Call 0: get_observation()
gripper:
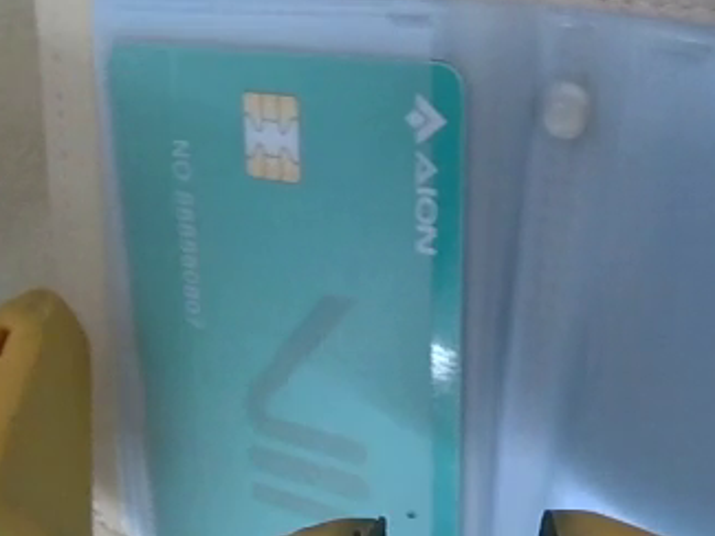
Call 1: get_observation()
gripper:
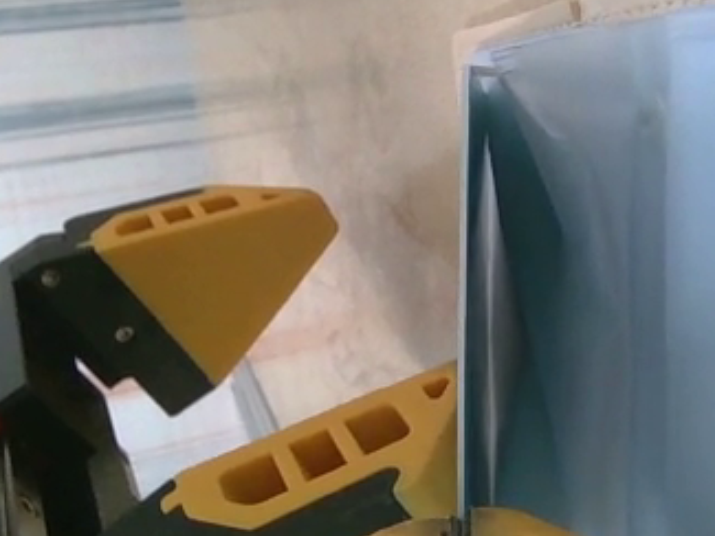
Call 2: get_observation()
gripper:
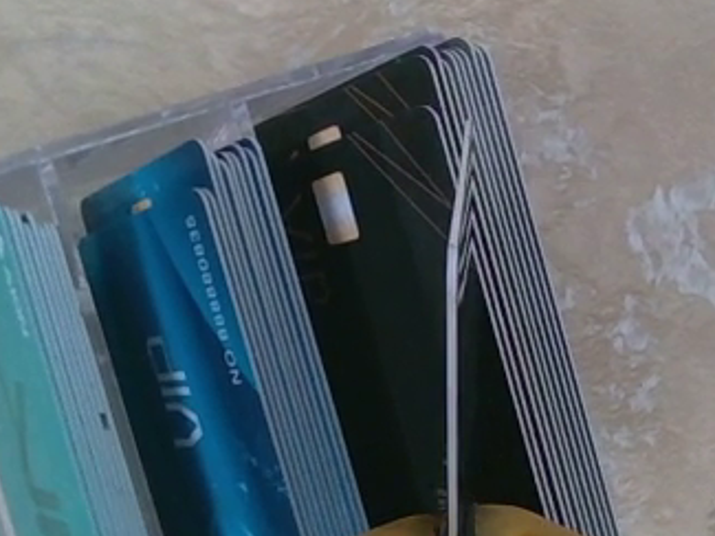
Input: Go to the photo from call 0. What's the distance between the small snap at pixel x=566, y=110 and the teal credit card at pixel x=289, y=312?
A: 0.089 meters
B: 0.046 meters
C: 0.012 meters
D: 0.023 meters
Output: B
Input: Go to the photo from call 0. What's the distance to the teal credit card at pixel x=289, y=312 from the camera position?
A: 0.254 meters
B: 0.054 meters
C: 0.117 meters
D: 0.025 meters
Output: C
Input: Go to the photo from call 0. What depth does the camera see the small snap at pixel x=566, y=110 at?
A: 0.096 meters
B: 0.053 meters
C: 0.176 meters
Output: A
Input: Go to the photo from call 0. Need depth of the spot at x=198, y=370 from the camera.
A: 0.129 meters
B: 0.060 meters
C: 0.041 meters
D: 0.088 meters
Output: A
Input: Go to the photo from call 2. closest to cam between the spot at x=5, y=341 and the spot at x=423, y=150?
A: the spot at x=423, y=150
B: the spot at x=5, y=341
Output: A
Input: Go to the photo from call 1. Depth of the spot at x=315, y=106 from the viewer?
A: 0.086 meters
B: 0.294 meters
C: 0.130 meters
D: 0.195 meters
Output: B
